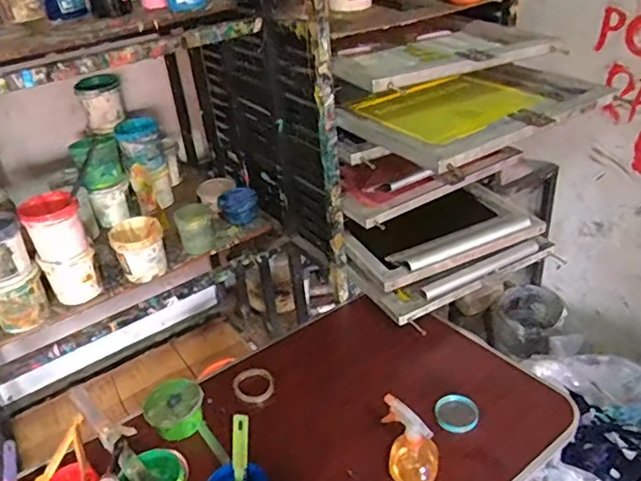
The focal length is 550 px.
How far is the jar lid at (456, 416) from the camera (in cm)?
106.5
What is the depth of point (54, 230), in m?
1.222
